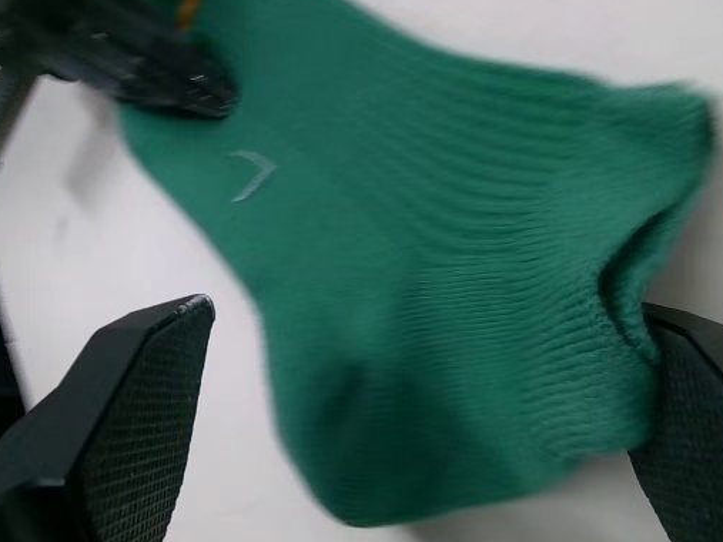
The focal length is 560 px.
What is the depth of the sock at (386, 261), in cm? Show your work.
Real span ≈ 9.8 cm
Edges: (306, 485), (460, 56)
Span in the image = √((460 - 306)² + (485 - 56)²) = 456 px
Distance from the camera = focal length · real span / span in the image = 560 · 9.8 / 456 = 12.0 cm
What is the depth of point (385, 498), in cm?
10.5
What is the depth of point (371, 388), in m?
0.111
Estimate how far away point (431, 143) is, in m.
0.122
